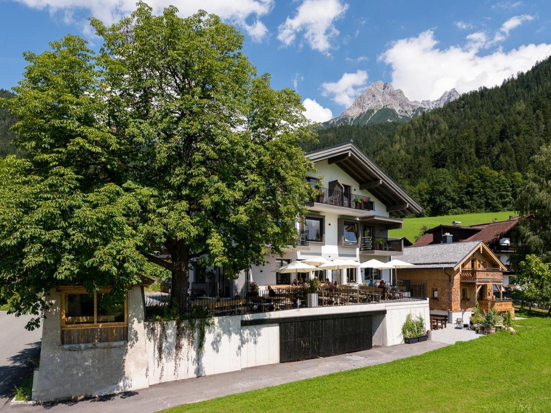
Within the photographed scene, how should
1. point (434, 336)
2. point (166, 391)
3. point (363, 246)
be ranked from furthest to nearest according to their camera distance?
point (363, 246) > point (434, 336) > point (166, 391)

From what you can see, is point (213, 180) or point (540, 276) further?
point (540, 276)

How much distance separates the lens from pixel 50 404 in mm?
12926

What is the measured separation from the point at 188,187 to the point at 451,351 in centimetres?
1523

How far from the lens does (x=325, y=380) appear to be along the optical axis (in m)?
15.0

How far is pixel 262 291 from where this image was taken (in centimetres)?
2175

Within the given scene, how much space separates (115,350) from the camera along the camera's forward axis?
14092mm

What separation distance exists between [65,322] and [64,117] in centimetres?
702

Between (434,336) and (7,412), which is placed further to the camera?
(434,336)

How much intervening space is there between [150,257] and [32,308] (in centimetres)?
468

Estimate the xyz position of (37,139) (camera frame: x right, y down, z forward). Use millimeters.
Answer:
(-7922, -2240, 13069)

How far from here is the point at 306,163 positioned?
17.8 m

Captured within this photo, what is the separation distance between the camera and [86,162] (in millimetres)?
13650

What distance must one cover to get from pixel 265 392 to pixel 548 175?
133 feet

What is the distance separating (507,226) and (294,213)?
43.5m

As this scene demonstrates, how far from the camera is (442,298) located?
29.8 m

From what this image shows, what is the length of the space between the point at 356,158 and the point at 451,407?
61.6 ft

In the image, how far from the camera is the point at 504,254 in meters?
48.8

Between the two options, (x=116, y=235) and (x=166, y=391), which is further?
(x=166, y=391)

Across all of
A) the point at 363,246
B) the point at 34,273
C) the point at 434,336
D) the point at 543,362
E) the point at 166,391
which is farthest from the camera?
the point at 363,246

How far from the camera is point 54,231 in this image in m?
10.8

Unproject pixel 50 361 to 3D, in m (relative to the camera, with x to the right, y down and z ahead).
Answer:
(-7.61, 5.22, 13.22)

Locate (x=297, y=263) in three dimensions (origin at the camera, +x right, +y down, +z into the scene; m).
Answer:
(1.17, 3.12, 21.21)
